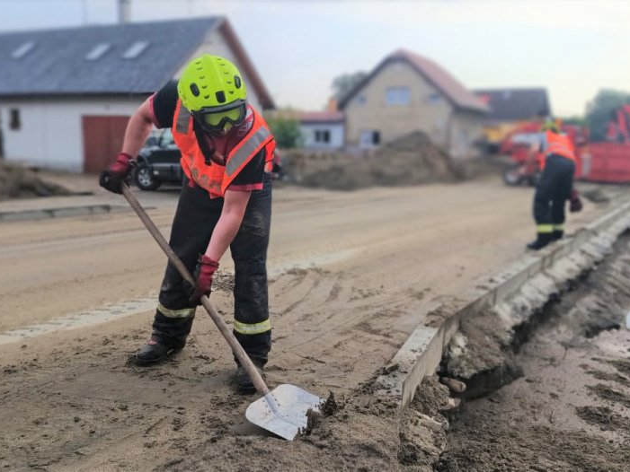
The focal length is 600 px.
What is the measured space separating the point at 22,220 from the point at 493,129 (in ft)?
108

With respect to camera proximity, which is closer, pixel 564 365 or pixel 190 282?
pixel 190 282

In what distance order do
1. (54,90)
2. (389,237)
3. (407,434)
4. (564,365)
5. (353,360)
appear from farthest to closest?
(54,90) → (389,237) → (564,365) → (353,360) → (407,434)

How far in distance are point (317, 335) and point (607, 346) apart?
2.83m

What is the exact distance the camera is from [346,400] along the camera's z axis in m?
3.23

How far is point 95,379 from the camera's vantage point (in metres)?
3.47

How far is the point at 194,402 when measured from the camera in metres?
3.24

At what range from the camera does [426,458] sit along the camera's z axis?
9.67ft

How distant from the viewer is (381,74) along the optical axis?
120ft

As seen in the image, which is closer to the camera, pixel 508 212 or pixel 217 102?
pixel 217 102

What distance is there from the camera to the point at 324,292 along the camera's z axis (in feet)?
18.6

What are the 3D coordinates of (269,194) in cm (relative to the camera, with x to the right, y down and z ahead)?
(-27, -25, 355)

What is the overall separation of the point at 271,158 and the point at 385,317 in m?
2.09

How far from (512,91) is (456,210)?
3858 cm

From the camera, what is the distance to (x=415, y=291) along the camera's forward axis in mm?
5882

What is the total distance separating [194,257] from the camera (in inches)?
141

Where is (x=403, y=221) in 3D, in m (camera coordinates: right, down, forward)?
(1.67, -0.28, 11.27)

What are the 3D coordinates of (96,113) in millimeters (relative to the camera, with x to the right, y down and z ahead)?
(-3874, -2176, 10614)

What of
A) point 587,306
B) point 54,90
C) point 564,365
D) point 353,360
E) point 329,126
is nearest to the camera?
point 353,360

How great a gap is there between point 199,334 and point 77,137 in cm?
954

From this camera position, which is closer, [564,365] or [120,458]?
[120,458]

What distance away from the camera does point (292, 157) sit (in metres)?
21.7

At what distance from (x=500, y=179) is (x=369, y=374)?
77.6 ft
